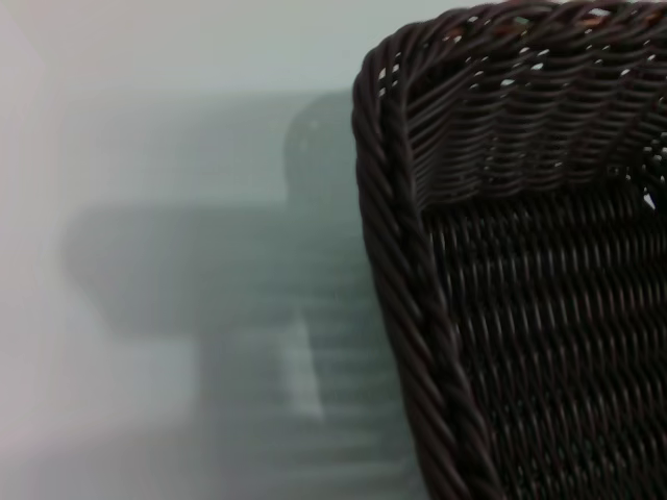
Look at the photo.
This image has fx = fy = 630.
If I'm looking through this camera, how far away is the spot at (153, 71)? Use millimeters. 321 mm
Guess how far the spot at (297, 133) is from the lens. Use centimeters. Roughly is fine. 33 cm
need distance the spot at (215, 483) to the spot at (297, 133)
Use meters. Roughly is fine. 0.17 m
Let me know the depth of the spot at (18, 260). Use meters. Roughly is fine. 0.28 m
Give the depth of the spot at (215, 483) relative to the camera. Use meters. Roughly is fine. 0.26 m
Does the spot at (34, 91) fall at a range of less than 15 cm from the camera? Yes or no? no
